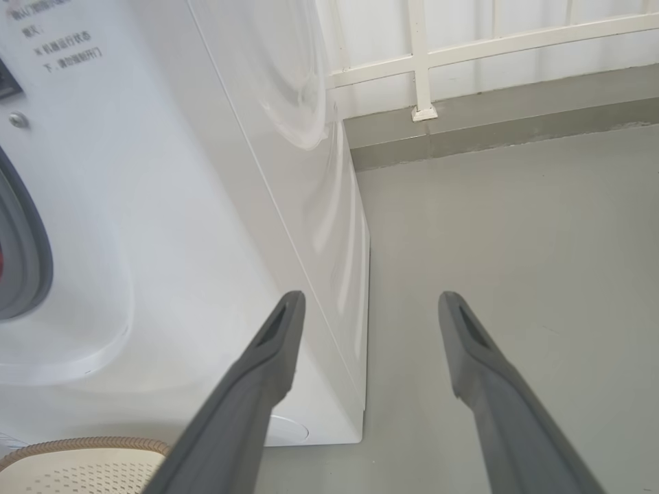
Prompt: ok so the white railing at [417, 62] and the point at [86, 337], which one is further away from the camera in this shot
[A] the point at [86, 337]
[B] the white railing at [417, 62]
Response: [B]

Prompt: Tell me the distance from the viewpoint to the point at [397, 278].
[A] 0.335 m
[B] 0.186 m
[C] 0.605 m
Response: [C]

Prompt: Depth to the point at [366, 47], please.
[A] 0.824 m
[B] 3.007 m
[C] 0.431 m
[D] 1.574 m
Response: [A]

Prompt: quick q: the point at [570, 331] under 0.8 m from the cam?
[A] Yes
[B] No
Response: [A]

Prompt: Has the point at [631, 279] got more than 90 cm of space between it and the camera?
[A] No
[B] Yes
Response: [A]

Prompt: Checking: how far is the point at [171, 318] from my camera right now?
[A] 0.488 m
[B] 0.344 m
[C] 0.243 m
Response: [C]

